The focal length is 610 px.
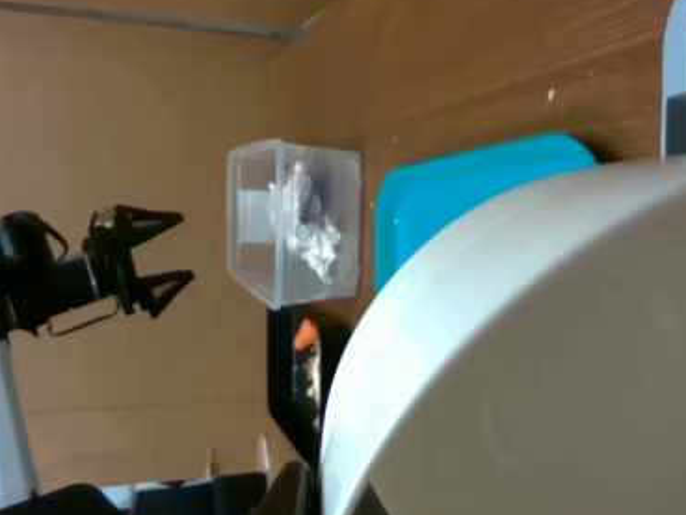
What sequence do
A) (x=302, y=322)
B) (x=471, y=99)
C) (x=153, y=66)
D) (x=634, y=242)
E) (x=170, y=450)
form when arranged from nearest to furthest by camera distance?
(x=634, y=242) → (x=471, y=99) → (x=302, y=322) → (x=153, y=66) → (x=170, y=450)

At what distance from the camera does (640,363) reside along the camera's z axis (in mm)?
141

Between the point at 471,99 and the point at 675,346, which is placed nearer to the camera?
the point at 675,346

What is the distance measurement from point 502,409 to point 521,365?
1.2 cm

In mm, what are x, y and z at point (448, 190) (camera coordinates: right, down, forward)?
(85, -54, 491)

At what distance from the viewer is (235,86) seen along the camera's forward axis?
1.028m

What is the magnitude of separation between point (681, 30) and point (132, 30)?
37.28 inches

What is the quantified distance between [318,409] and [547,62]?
53.1 cm

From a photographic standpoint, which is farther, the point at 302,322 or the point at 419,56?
the point at 302,322

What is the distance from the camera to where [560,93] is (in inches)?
14.61

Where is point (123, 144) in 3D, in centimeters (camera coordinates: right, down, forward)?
(-36.0, -18.5, 97.8)

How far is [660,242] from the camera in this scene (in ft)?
0.421

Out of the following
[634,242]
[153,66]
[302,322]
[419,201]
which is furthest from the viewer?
[153,66]

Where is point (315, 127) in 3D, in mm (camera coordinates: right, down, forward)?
(-39, -176, 823)

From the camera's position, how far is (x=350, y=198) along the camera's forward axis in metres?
0.671

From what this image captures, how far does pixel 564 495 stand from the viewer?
0.148 metres

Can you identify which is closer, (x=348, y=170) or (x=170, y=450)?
(x=348, y=170)

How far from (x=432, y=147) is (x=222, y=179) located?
1.951 ft

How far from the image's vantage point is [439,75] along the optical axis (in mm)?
507

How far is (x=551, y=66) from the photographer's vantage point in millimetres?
378

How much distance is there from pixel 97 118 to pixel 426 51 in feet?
2.095

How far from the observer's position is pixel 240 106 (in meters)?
1.036
